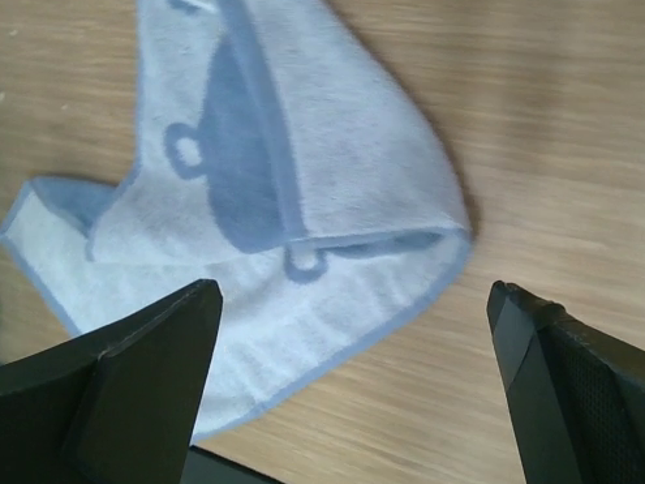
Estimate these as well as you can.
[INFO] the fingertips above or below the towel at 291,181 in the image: below
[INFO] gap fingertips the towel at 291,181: 16cm
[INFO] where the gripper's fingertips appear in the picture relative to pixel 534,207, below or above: below
